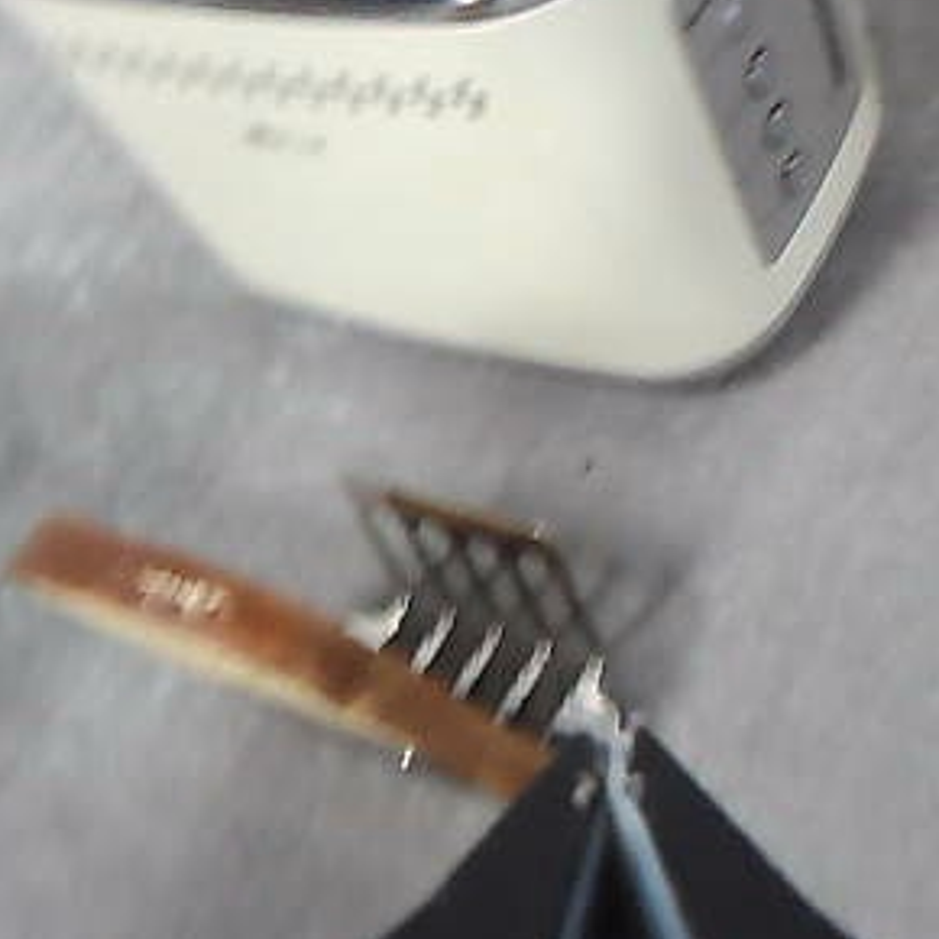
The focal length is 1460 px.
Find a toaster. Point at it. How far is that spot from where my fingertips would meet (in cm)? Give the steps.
Where the fingertips would meet: at (623, 837), depth ≈ 12.3 cm
Toaster: at (458, 105), depth ≈ 38.1 cm
Ahead = object depth − fingertip depth = 38.1 − 12.3 = 25.8 cm
Right of the fingertips ≈ -4.1 cm
Down from the fingertips ≈ -12.9 cm
Straight-line distance = √(ahead² + right² + down²) = √(25.8² + (-4.1)² + (-12.9)²) = 29.1 cm
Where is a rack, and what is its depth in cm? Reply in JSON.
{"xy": [464, 597], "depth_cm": 47.4}
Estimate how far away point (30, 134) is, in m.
0.701
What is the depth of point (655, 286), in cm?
43.3
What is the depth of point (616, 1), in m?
0.354
